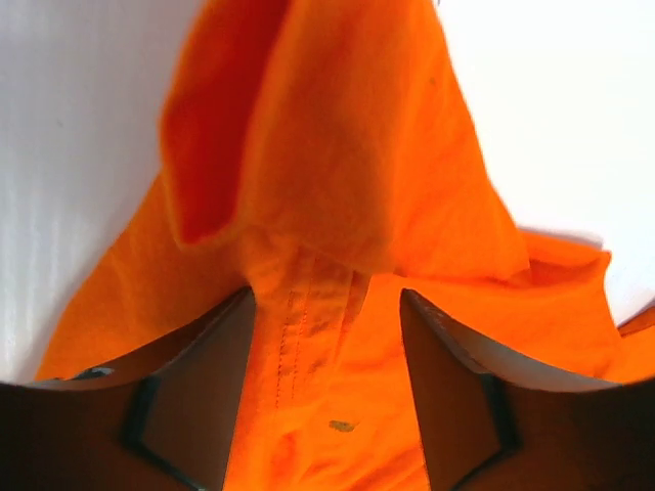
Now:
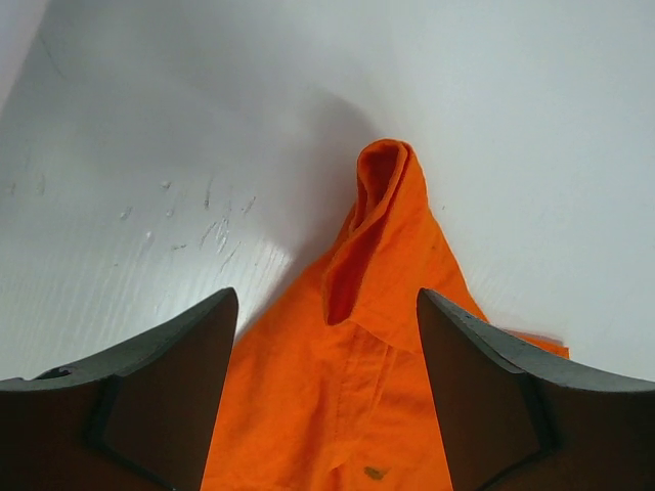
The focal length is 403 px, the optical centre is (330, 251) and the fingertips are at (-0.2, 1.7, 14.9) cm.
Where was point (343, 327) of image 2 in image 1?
[280, 241]
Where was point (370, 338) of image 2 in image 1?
[324, 257]
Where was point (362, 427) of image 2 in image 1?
[320, 385]
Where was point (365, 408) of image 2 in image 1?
[324, 361]
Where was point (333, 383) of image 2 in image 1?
[270, 325]
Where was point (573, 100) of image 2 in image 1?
out of view
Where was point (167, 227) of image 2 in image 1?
out of view
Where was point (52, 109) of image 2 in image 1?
out of view
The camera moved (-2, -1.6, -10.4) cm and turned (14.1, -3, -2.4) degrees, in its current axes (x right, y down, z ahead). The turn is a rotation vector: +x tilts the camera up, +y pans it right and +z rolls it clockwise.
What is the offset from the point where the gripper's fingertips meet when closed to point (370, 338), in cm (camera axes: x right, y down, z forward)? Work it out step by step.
Same point in image 1: (324, 257)
Lens distortion: small
Without the rotation = (324, 257) rotated by (-14.1, 3, 2.4) degrees = (343, 359)
Shift in x = 343 - 370 = -27 px
Pixels from centre = 343 - 330 = 13 px
Depth = (focal length * move right - pixels from centre * move ahead) / shift = (403 * (-2) - 13 * (-10.4)) / (-27) = (-806 - (-135.2)) / (-27) = -670.8 / (-27) = 24.8 cm
Right of the camera = (x - centre x) * depth / focal length = (370 - 330) * 24.8 / 403 = 2.5 cm
Down from the camera = (y - centre y) * depth / focal length = (338 - 251) * 24.8 / 403 = 5.4 cm
From the fingertips = (right, down, depth) - fingertips = (2.5, 5.4, 24.8) - (-0.2, 1.7, 14.9) = (2.7, 3.7, 9.9) cm
If I closed now, would that point be between the fingertips? no
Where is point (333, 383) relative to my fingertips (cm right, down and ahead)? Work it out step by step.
Same point in image 1: (270, 325)
Lens distortion: small
Without the rotation = (270, 325) rotated by (-14.1, 3, 2.4) degrees = (282, 431)
Shift in x = 282 - 333 = -51 px
Pixels from centre = 282 - 330 = -48 px
Depth = (focal length * move right - pixels from centre * move ahead) / shift = (403 * (-2) - (-48) * (-10.4)) / (-51) = (-806 - 499.2) / (-51) = -1305.2 / (-51) = 25.6 cm
Right of the camera = (x - centre x) * depth / focal length = (333 - 330) * 25.6 / 403 = 0.2 cm
Down from the camera = (y - centre y) * depth / focal length = (383 - 251) * 25.6 / 403 = 8.4 cm
From the fingertips = (right, down, depth) - fingertips = (0.2, 8.4, 25.6) - (-0.2, 1.7, 14.9) = (0.4, 6.7, 10.7) cm
If I closed now, would that point be between the fingertips? no
